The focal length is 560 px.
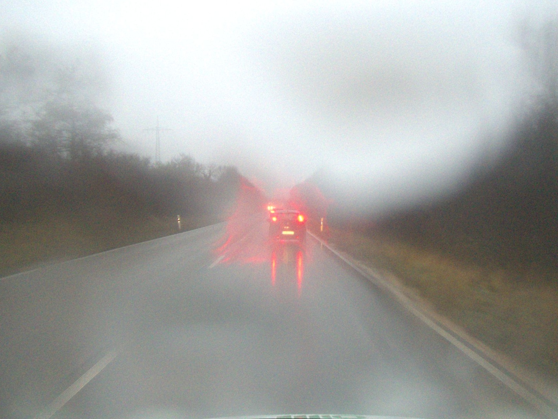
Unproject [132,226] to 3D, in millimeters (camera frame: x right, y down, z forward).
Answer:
(-9104, 1019, 35254)

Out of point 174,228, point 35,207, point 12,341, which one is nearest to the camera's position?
point 12,341

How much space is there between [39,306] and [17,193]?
14.4 metres

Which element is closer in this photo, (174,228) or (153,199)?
(174,228)

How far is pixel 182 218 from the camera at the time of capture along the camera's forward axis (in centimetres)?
3644

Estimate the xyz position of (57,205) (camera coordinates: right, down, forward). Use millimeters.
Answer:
(-10119, -160, 26000)

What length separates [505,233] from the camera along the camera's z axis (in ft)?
57.0

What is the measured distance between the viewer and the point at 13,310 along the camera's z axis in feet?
27.3

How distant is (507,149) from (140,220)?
2589 cm

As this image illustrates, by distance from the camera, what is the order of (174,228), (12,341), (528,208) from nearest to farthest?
(12,341) → (528,208) → (174,228)

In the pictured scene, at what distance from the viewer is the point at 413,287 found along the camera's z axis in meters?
11.1

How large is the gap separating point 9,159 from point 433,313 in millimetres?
18862

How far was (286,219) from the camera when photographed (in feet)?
78.8

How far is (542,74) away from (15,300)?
57.9ft

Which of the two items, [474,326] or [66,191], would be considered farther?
[66,191]

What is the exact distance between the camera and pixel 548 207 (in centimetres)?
1490

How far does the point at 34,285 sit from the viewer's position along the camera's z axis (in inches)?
427

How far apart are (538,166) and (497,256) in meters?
3.14

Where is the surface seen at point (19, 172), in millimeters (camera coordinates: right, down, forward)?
(-10054, -1371, 22064)

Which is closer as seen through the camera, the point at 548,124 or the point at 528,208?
the point at 548,124

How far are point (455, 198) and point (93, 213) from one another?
18.8 meters

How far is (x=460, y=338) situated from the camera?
697 centimetres

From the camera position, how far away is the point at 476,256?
66.7ft
